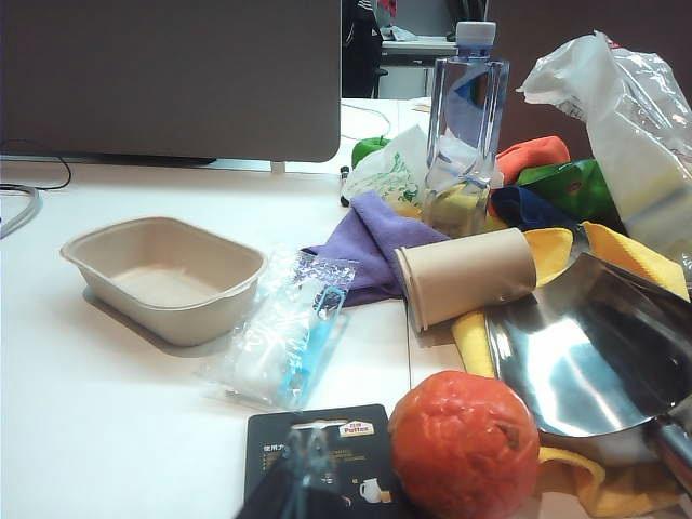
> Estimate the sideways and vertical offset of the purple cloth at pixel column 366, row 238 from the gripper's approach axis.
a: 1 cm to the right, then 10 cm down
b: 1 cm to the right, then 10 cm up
a
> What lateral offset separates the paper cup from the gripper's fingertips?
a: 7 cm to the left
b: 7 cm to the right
b
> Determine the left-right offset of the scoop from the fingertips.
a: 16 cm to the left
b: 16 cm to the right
b
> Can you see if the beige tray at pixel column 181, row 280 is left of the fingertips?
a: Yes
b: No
a
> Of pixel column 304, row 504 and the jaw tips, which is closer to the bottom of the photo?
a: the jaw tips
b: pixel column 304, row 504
b
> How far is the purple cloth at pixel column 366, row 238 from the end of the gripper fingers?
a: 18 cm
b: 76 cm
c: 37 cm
c
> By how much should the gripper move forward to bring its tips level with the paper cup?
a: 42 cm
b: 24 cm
b
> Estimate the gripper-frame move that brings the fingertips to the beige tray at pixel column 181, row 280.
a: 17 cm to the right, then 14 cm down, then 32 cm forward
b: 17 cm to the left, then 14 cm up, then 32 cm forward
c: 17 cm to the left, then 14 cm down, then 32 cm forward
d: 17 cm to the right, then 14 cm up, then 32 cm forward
c
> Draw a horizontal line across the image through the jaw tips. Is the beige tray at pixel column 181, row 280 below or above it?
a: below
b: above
b
